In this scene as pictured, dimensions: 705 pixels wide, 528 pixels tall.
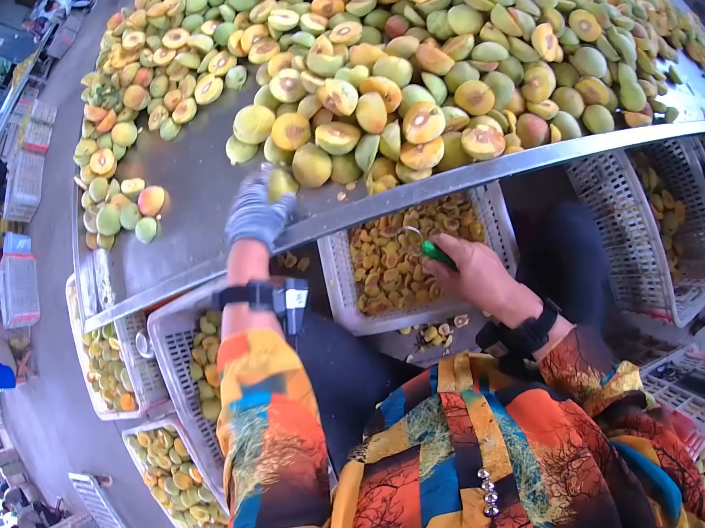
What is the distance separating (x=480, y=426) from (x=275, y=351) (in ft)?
0.729

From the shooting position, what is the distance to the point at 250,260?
1.109 ft

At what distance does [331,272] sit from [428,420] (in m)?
0.351

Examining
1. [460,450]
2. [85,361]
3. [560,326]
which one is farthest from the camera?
[85,361]

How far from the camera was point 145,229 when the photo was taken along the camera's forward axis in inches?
20.50

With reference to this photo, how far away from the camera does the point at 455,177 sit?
0.361m

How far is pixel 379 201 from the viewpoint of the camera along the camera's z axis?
38.2 centimetres

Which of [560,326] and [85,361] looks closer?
[560,326]

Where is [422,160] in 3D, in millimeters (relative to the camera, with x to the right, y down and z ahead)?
(88, -130, 362)

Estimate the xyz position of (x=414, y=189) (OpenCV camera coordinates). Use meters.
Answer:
(0.078, -0.093, 0.372)

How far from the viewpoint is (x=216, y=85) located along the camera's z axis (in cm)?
49.2

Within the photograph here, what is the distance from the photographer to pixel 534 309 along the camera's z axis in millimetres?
285

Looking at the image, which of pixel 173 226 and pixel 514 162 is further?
pixel 173 226

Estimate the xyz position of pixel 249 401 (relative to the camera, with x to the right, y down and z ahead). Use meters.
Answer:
(-0.102, 0.137, 0.274)

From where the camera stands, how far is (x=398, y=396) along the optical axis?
1.287 feet

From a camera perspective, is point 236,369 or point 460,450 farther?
point 236,369

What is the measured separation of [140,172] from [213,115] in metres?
0.228

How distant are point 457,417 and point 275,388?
0.622 feet

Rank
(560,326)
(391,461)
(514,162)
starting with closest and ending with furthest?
(391,461) → (560,326) → (514,162)

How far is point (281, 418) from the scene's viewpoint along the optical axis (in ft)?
0.873

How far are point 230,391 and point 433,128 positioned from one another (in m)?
0.380

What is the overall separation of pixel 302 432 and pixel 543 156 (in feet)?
1.443

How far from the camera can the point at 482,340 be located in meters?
0.348
